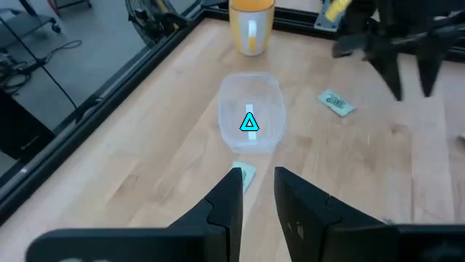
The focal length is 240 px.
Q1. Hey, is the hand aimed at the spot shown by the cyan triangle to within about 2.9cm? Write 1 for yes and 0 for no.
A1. 0

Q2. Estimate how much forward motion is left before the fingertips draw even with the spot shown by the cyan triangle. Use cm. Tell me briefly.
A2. Approx. 27.4cm.

